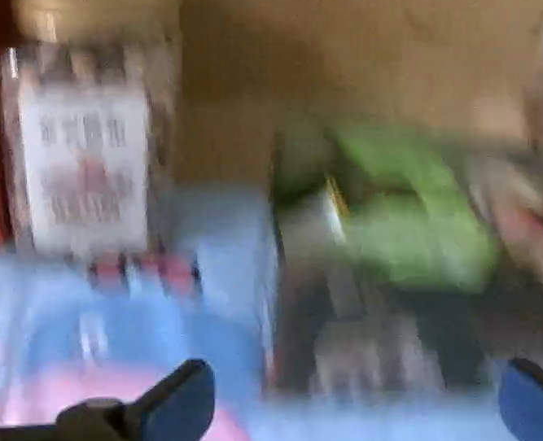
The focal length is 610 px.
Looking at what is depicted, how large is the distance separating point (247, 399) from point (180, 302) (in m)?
0.069

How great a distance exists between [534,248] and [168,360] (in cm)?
17.7

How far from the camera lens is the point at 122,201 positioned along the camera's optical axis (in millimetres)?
305

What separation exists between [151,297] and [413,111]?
25.4cm

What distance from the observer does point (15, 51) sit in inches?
10.20

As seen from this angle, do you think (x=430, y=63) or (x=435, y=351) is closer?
(x=435, y=351)

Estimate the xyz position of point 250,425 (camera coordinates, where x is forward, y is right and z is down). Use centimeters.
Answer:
(25.4, -1.1, 8.9)

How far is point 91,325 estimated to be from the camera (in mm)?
290

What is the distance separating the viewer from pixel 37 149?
27.8 centimetres

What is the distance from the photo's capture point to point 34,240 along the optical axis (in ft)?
1.014

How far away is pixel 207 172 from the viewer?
0.440 meters

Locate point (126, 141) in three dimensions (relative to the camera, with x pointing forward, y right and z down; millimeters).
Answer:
(286, -71, -38)

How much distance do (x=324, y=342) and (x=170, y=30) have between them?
0.552ft

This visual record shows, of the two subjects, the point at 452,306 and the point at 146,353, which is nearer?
the point at 452,306

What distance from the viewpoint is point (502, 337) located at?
24.6 cm

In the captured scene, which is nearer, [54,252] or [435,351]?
[435,351]

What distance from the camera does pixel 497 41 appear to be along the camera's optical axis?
42.1cm

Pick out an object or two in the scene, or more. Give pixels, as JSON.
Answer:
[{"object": "clear jar", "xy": [90, 110]}]
